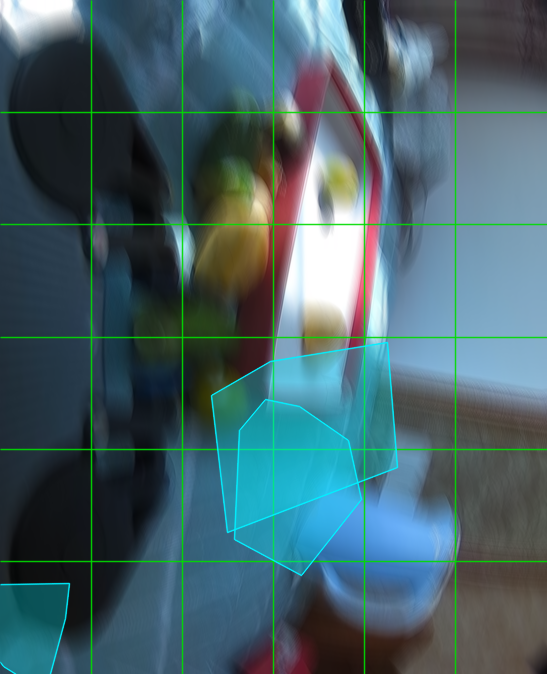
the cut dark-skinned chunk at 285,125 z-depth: 0.18 m
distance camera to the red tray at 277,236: 0.20 m
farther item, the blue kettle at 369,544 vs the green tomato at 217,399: the blue kettle
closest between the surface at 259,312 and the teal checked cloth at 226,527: the surface at 259,312
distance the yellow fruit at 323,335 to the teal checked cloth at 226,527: 0.20 m
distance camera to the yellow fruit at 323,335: 0.29 m
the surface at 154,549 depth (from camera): 0.17 m
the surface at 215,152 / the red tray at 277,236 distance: 0.07 m
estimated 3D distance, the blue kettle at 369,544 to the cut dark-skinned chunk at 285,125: 0.48 m
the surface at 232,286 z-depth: 0.18 m
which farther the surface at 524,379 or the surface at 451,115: the surface at 451,115
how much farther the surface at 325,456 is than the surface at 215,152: 0.27 m
